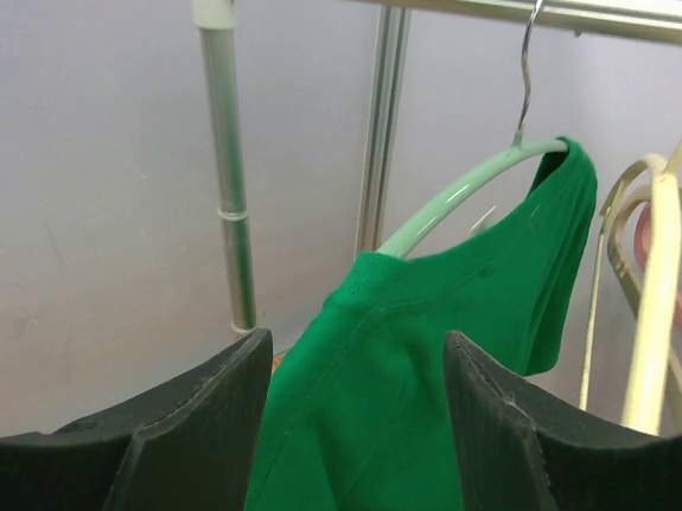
Q: Is the green t-shirt at pixel 325,455 right of the gripper or left of it?
A: left
